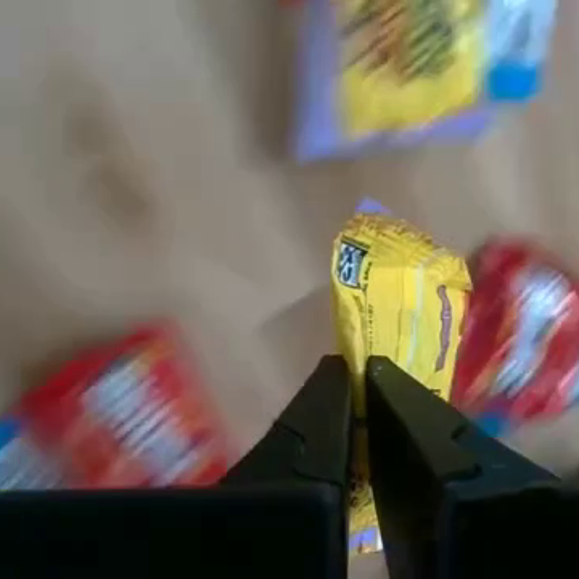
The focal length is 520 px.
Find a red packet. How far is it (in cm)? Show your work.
Location: (119, 415)
Edges: (63, 462), (201, 392)
Span in pixels = sqrt((201 - 63)^2 + (462 - 392)^2) = 155 px
Actual span: about 6.1 cm
Depth = focal length * actual span / span in pixels = 520 * 6.1 / 155 = 20.5 cm
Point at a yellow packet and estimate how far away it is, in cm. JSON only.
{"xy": [412, 53], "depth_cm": 18.9}
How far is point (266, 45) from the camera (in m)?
0.191
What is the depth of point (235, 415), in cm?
23.6
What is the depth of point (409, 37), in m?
0.187
